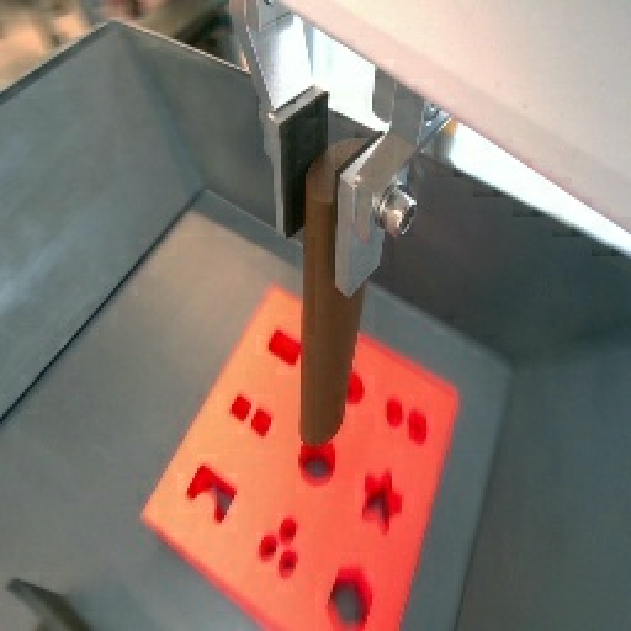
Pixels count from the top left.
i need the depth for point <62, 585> 36.3 cm
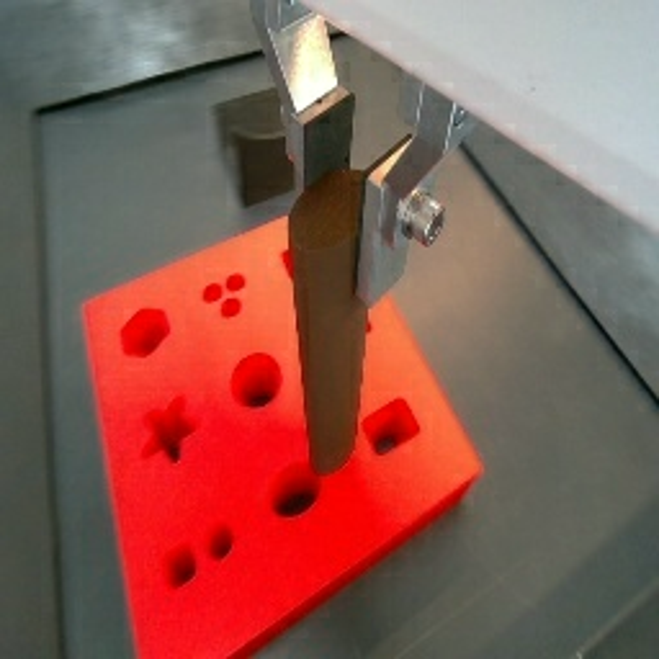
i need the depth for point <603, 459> 33.4 cm
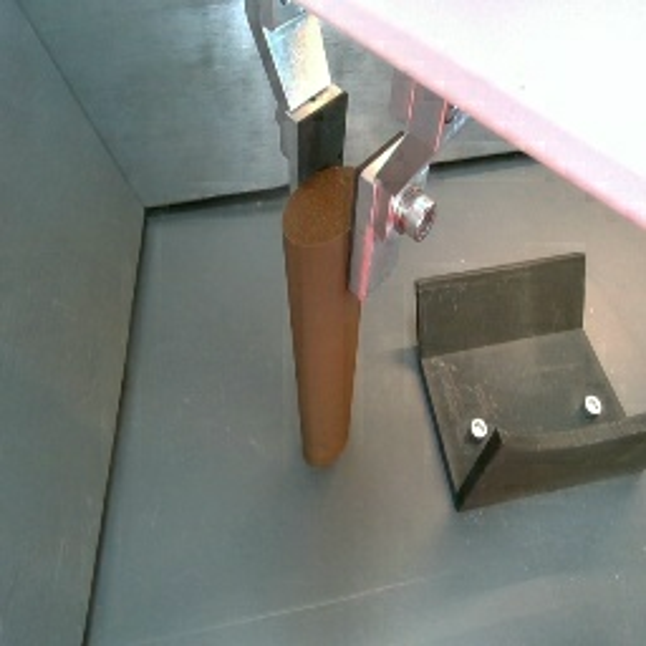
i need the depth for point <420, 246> 32.6 cm
